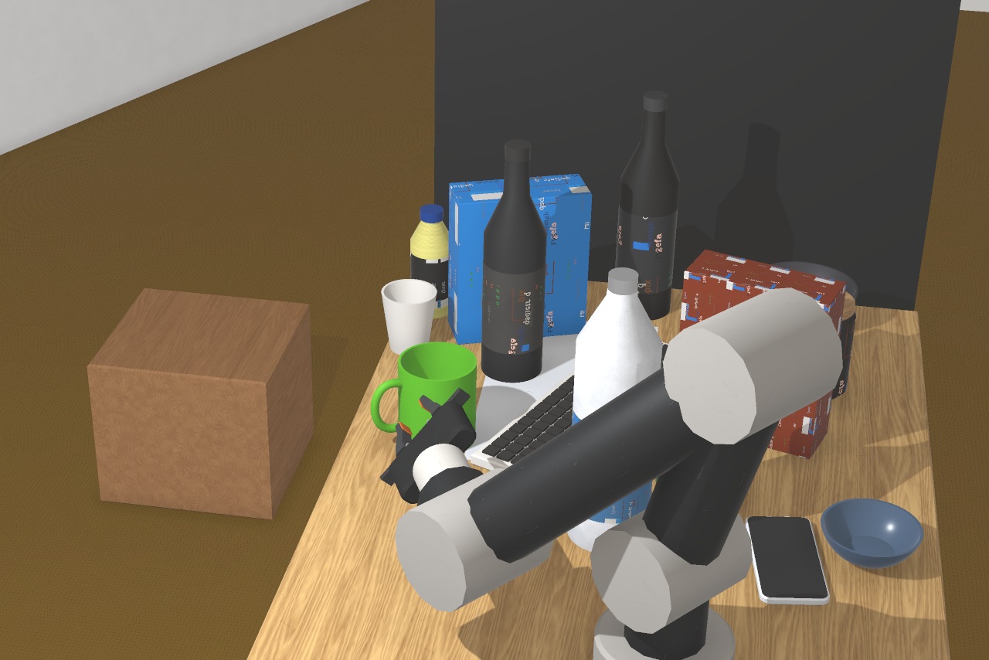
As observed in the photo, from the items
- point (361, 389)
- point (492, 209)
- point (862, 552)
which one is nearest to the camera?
point (862, 552)

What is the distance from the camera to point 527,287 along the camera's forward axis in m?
2.143

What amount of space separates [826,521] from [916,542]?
0.316 feet

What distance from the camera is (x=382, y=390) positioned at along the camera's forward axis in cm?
202.5

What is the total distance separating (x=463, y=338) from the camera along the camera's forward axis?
2281 mm

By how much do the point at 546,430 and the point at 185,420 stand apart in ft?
4.971

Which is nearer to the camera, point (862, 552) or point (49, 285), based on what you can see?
point (862, 552)

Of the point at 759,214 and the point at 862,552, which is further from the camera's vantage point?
the point at 759,214

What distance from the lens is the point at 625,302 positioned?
5.844 feet

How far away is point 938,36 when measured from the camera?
2355mm

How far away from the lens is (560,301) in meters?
2.286

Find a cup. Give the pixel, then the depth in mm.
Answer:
(408, 312), 2217 mm

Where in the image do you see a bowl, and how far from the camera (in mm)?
[871, 532], 1929 mm

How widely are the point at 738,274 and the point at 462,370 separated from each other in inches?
13.28

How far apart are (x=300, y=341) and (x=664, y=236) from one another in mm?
1454

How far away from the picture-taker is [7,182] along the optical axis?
16.092 feet

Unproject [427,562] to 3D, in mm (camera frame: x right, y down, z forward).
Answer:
(-63, 219, 1688)

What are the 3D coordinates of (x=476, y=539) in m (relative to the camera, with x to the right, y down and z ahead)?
(-0.017, 0.194, 1.659)

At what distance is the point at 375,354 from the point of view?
4114 millimetres
